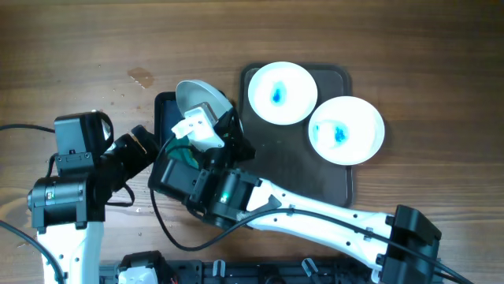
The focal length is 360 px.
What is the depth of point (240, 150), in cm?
60.8
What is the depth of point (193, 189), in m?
0.524
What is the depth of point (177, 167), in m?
0.515
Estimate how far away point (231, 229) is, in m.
0.500
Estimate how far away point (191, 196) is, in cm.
52.2
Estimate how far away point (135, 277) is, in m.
0.647
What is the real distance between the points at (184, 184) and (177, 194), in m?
0.029
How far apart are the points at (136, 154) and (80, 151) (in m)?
0.129
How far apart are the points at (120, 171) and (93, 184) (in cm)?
11.5
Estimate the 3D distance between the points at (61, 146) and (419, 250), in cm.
48.5
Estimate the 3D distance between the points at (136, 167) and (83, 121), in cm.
14.5
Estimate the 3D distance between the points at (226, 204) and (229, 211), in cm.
1.0
